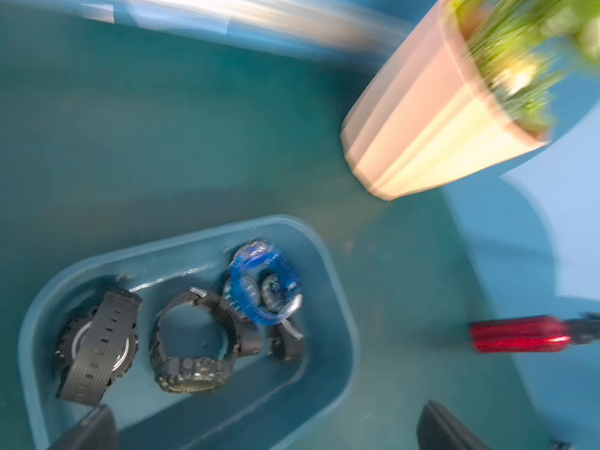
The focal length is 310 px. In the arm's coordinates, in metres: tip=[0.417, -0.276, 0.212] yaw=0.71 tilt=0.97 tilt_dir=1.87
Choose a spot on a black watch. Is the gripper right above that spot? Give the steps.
Black watch: pixel (185, 374)
Going straight down, the gripper lands at: (160, 376)
Gap right in the picture ≈ 0.016 m
Gap up in the picture ≈ 0.002 m
Picture right, in the arm's axes = (cos(yaw), sin(yaw)) = (cos(0.71), sin(0.71)) = (0.758, 0.652)
Picture up, in the arm's axes = (-sin(yaw), cos(yaw)) = (-0.652, 0.758)
Move = gap right × picture right + gap up × picture up = 0.016 × (0.758, 0.652) + 0.002 × (-0.652, 0.758) = (0.011, 0.012) m
Goal = tip + move = (0.417, -0.276) + (0.011, 0.012) = (0.428, -0.264) m
Length of the move = √(0.011² + 0.012²) = 0.016 m
Lined up (within 0.02 m)? 0.016 < 0.02, so yes
